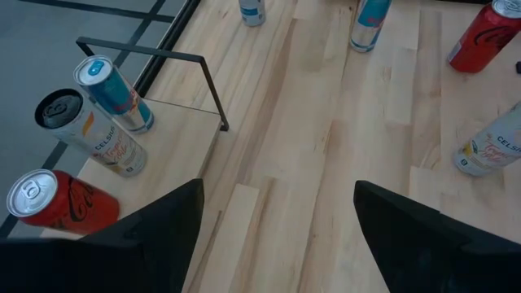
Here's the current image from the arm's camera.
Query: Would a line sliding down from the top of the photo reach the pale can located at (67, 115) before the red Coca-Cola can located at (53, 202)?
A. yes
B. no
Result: A
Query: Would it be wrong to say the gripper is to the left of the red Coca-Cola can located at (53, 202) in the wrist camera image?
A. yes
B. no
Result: A
